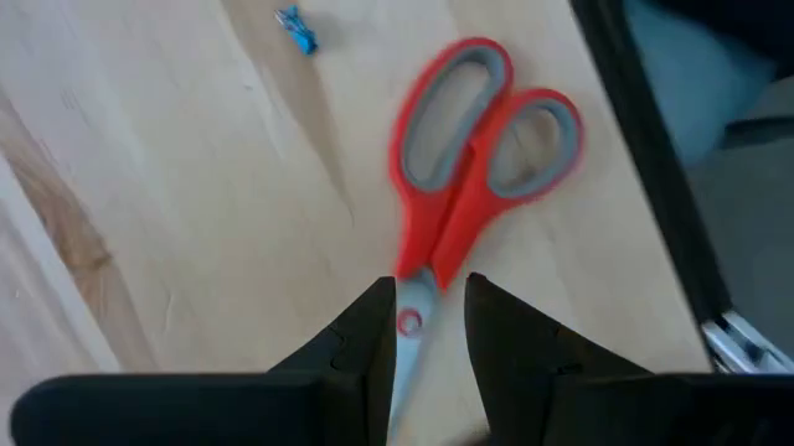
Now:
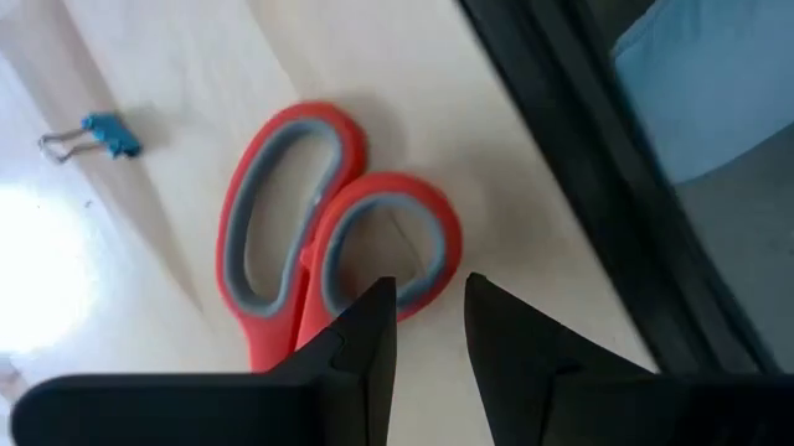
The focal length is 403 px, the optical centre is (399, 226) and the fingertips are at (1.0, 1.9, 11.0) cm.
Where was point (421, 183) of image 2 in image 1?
[562, 97]
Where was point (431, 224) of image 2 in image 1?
[570, 128]
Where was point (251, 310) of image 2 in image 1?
[417, 183]
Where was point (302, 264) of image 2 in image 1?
[461, 155]
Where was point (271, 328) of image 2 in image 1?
[430, 203]
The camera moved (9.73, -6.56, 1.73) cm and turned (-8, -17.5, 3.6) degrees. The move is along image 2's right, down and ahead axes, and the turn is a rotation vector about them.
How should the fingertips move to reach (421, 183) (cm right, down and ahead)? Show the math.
Match in image 1: (562, 97)
Lens distortion: small
Without the rotation = (562, 97) rotated by (8, 17.5, -3.6) degrees = (737, -21)
Disparity in x = 737 - 421 = 316 px
Pixels from centre = 737 - 399 = 338 px
Depth = (focal length * move right - pixels from centre * move ahead) / disparity = (403 * 9.73 - 338 * 1.73) / 316 = (3921.19 - 584.74) / 316 = 3336.45 / 316 = 10.6 cm
Right of the camera = (x - centre x) * depth / focal length = (421 - 399) * 10.6 / 403 = 0.6 cm
Down from the camera = (y - centre y) * depth / focal length = (183 - 226) * 10.6 / 403 = -1.1 cm
Offset = (right, down, depth) - fingertips = (0.6, -1.1, 10.6) - (1.0, 1.9, 11.0) = (-0.4, -3.0, -0.4) cm
If I closed now, would that point be between the fingertips? no
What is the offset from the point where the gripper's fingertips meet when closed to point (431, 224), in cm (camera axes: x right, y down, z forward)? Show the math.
Match in image 1: (570, 128)
Lens distortion: small
Without the rotation = (570, 128) rotated by (8, 17.5, -3.6) degrees = (748, 18)
Disparity in x = 748 - 431 = 317 px
Pixels from centre = 748 - 399 = 349 px
Depth = (focal length * move right - pixels from centre * move ahead) / disparity = (403 * 9.73 - 349 * 1.73) / 317 = (3921.19 - 603.77) / 317 = 3317.42 / 317 = 10.5 cm
Right of the camera = (x - centre x) * depth / focal length = (431 - 399) * 10.5 / 403 = 0.8 cm
Down from the camera = (y - centre y) * depth / focal length = (224 - 226) * 10.5 / 403 = -0.1 cm
Offset = (right, down, depth) - fingertips = (0.8, -0.1, 10.5) - (1.0, 1.9, 11.0) = (-0.2, -2.0, -0.5) cm
If I closed now, would that point be between the fingertips? no
